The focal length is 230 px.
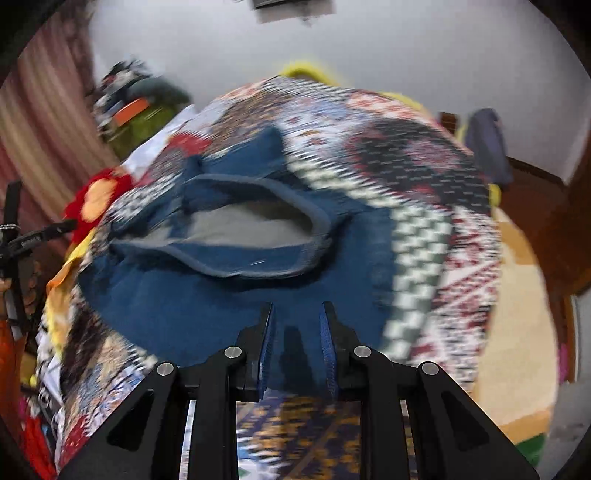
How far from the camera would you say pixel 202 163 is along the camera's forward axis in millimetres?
316

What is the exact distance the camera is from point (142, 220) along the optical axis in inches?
12.38

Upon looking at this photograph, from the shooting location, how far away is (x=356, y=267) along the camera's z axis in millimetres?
218

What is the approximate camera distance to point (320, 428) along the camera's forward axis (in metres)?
0.141

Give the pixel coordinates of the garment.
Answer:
(207, 307)

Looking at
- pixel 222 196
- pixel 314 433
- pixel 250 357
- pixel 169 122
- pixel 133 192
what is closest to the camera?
pixel 250 357

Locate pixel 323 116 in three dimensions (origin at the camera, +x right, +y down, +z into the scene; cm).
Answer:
(5.7, -29.2, 44.0)

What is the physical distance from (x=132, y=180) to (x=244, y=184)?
58.2 centimetres

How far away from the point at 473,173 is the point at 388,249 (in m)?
0.226

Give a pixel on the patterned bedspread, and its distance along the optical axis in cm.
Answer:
(425,207), 25.0 cm

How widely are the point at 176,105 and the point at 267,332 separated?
6.217ft

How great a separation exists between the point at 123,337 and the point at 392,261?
1.127 feet

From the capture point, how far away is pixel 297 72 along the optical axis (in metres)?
1.026

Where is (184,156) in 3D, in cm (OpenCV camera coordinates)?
(-28.8, -23.4, 49.3)

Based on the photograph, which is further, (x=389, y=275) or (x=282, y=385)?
(x=389, y=275)

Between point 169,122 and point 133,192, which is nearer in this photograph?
point 133,192

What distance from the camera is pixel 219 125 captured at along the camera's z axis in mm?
504

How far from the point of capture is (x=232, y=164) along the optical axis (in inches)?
11.08

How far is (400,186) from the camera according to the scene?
10.90 inches
